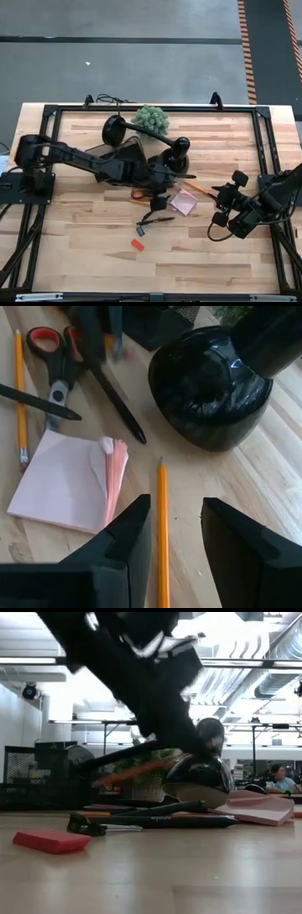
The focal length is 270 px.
Is the scissors @ 55,356 beyond where the jaws end up after a 10cm advance along their pointing direction? (Y/N)
Y.
how much sideways and how much vertical for the gripper to target the scissors @ 55,356
Left 11.7cm and up 5.5cm.
